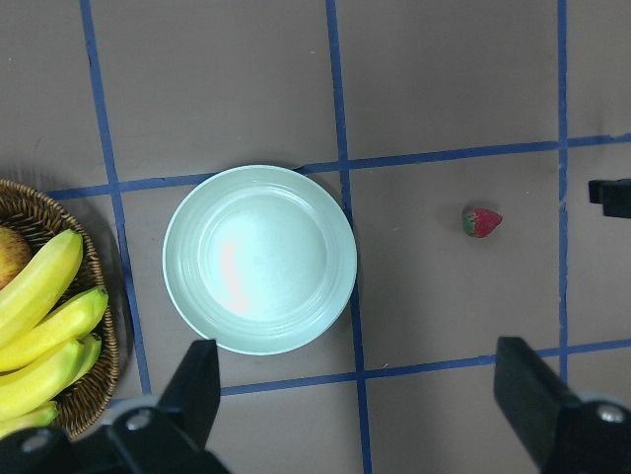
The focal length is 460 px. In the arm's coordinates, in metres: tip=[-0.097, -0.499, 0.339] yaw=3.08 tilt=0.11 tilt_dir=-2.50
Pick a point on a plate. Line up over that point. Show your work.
Plate: pixel (259, 252)
Going straight down, the gripper lands at: (315, 229)
Offset right in the image: about -0.060 m
Offset up in the image: about -0.022 m
Image right, in the arm's axes = (cos(yaw), sin(yaw)) = (cos(3.08), sin(3.08)) = (-0.998, 0.062)
Image up, in the arm's axes = (-sin(yaw), cos(yaw)) = (-0.062, -0.998)
Move = offset right * image right + offset up * image up = -0.060 * (-0.998, 0.062) + (-0.022) * (-0.062, -0.998) = (0.061, 0.018) m
New position = tip + move = (-0.097, -0.499) + (0.061, 0.018) = (-0.036, -0.481) m
Distance to move = sqrt(0.061^2 + 0.018^2) = 0.064 m
Already lined up (within 0.02 m)? 0.064 >= 0.02, so no
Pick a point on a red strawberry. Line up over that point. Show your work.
Red strawberry: pixel (480, 221)
Going straight down, the gripper lands at: (315, 229)
Offset right in the image: about 0.169 m
Offset up in the image: about 0.006 m
Image right, in the arm's axes = (cos(yaw), sin(yaw)) = (cos(3.08), sin(3.08)) = (-0.998, 0.062)
Image up, in the arm's axes = (-sin(yaw), cos(yaw)) = (-0.062, -0.998)
Move = offset right * image right + offset up * image up = 0.169 * (-0.998, 0.062) + 0.006 * (-0.062, -0.998) = (-0.169, 0.004) m
New position = tip + move = (-0.097, -0.499) + (-0.169, 0.004) = (-0.266, -0.495) m
Distance to move = sqrt((-0.169)^2 + 0.004^2) = 0.169 m
Already lined up (within 0.02 m)? 0.169 >= 0.02, so no
